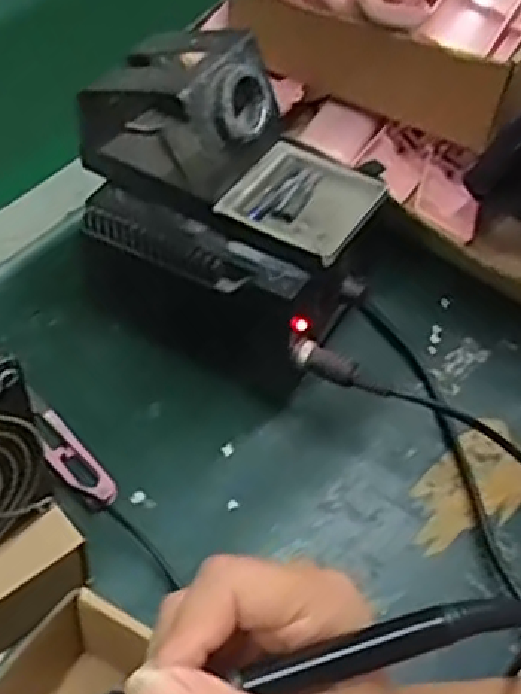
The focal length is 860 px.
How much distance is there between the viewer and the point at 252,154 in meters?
0.479

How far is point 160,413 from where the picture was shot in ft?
1.652

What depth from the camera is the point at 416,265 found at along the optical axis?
57.8 centimetres

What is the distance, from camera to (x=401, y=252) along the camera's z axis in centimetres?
57.5

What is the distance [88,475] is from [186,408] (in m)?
0.073

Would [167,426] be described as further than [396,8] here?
No

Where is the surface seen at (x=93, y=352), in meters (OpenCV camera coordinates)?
(-0.103, 0.003, 0.524)

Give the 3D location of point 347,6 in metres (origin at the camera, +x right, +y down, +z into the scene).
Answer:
(0.055, -0.216, 0.575)

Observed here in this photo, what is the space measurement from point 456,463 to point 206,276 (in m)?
0.178

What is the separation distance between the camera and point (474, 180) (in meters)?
0.621

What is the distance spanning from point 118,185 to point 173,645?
0.310 meters

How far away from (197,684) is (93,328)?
323 millimetres

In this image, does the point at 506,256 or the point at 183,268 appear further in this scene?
the point at 506,256

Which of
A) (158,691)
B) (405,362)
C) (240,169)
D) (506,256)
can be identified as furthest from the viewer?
(506,256)

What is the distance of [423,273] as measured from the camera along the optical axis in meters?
0.580

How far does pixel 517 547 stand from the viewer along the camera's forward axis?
0.475 metres

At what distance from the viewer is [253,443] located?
1.643ft

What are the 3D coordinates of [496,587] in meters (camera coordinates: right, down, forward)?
(0.123, 0.126, 0.454)

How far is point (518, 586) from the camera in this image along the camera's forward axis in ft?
1.483

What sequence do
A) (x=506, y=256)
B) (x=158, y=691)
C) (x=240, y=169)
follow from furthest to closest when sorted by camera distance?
(x=506, y=256) → (x=240, y=169) → (x=158, y=691)

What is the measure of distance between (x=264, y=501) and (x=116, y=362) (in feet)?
0.415

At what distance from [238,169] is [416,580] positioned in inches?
9.40

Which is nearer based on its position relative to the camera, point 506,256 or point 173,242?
point 173,242
